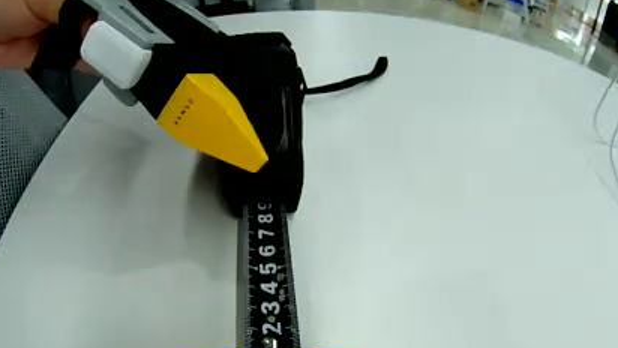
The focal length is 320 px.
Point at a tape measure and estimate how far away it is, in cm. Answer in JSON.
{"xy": [269, 311], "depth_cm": 12.3}
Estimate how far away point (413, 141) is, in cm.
22.3
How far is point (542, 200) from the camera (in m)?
0.18
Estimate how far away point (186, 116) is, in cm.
12.8
